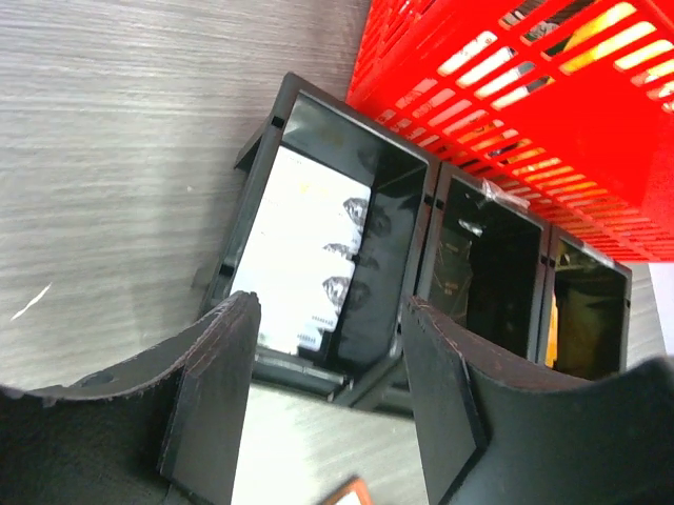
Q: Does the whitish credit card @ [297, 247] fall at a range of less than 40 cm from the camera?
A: Yep
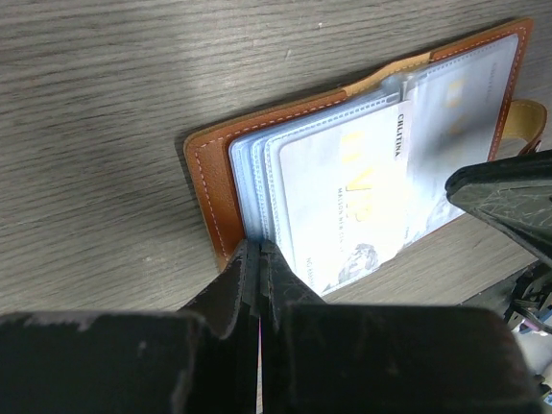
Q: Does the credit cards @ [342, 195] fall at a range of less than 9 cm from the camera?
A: Nope
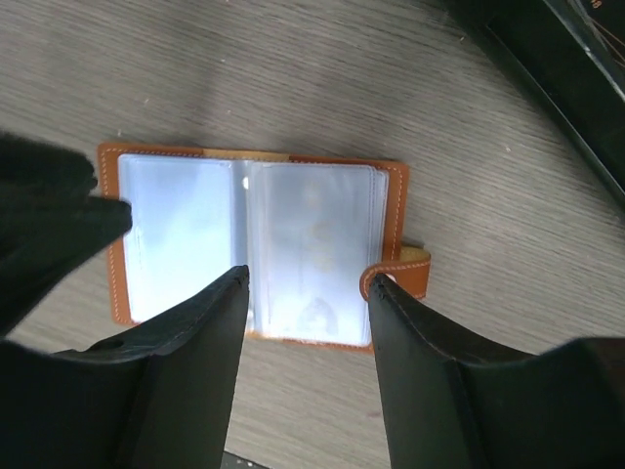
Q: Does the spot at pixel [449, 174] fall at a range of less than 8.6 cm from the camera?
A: Nope
